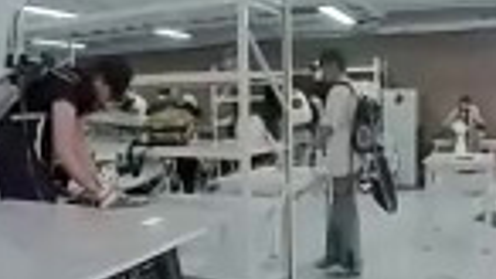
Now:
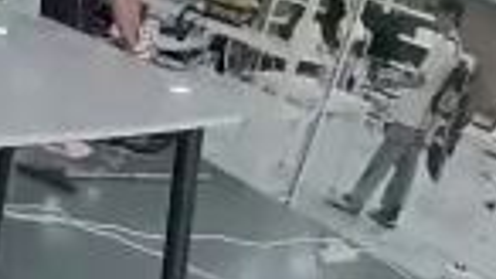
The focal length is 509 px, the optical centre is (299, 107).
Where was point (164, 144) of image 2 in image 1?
[149, 275]
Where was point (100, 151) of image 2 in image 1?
out of view
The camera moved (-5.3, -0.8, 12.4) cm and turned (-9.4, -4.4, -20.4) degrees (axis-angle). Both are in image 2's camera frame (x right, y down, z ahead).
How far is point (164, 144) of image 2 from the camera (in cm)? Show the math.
In image 1: (149, 275)
Lens distortion: too large to triangulate
Depth: about 271.1 cm
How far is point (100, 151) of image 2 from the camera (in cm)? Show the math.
In image 1: out of view, so can't triangulate
Depth: about 243.9 cm
